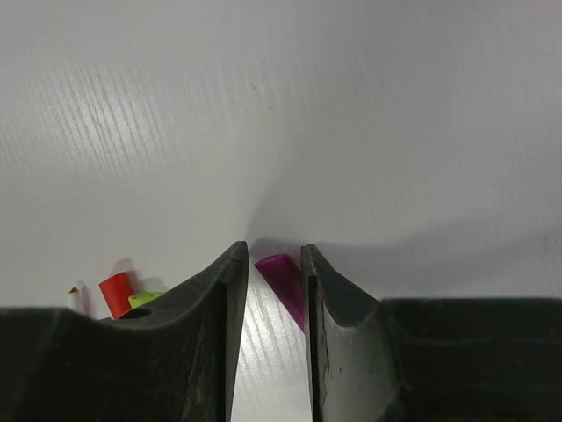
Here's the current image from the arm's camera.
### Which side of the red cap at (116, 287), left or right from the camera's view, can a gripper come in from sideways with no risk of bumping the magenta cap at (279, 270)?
left

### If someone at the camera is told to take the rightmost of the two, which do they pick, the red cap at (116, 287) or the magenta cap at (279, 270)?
the magenta cap

